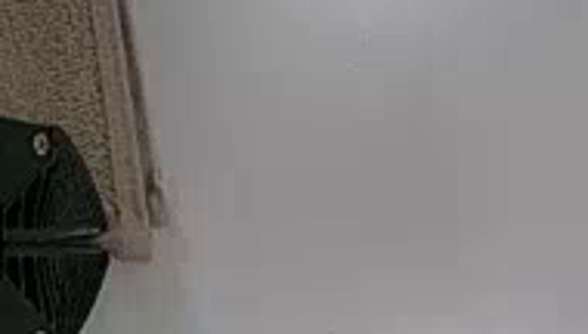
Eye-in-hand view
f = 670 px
1. Is the gap between the camera and the point at (518, 255) smaller than 51 cm? Format: JSON
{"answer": true}
2. Is the gap between the camera and the point at (524, 44) smaller than 70 cm? Format: JSON
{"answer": true}
3. Is the gap between the camera and the point at (533, 248) smaller than 60 cm? Format: JSON
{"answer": true}
4. Is the gap between the camera and the point at (425, 264) smaller than 20 cm? Format: JSON
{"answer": false}
5. Is the gap between the camera and the point at (215, 233) smaller than 10 cm? Format: JSON
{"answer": false}
6. Is the gap between the camera and the point at (181, 106) smaller than 10 cm? Format: JSON
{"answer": false}
7. I want to know how far the point at (518, 255) is from the point at (524, 44). Report lengths in centimeters. Round it. Format: JSON
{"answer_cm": 11}
8. Under 52 cm from the camera, the point at (376, 115)? Format: JSON
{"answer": true}
